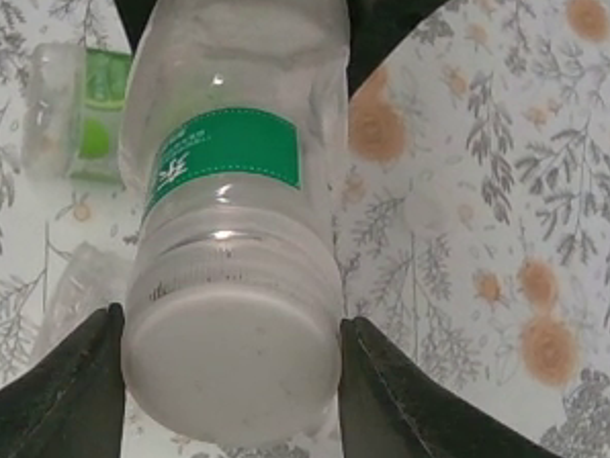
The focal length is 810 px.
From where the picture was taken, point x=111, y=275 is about 41 cm away.
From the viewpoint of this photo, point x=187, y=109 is 18 cm away.
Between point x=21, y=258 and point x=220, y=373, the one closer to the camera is point x=220, y=373.
